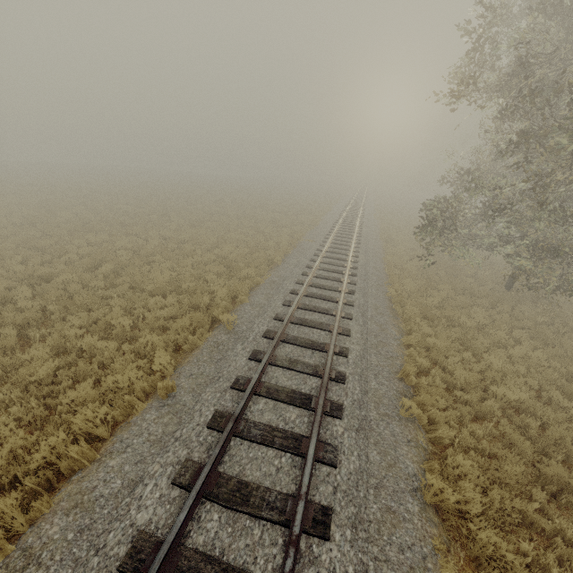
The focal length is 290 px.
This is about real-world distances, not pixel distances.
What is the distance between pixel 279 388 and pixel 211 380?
165cm

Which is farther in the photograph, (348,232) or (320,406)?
(348,232)

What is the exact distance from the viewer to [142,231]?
60.7 ft

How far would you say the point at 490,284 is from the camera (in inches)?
613

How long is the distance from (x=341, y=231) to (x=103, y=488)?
20874 millimetres

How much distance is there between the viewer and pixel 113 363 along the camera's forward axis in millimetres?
7180

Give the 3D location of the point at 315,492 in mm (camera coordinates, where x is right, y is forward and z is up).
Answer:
(465, 4582, -3300)

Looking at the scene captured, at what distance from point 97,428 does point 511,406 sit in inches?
399

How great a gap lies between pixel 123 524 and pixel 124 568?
0.57m

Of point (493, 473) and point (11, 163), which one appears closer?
point (493, 473)

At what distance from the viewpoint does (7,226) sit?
16422 mm

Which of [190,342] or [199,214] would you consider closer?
[190,342]

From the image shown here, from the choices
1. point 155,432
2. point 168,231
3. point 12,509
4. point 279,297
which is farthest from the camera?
point 168,231

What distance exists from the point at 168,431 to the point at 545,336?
1293cm

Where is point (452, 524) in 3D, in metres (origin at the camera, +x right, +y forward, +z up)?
(2.87, 4.95, -4.11)

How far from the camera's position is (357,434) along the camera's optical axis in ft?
18.7

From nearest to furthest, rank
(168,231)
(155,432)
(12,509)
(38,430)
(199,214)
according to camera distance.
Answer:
(12,509), (155,432), (38,430), (168,231), (199,214)

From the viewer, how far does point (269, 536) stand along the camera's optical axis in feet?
13.1

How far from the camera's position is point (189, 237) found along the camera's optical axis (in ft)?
60.7

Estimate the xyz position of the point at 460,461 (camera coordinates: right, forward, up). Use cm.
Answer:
(332, 546, -334)

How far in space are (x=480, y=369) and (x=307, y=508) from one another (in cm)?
702

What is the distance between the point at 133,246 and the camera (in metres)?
15.9
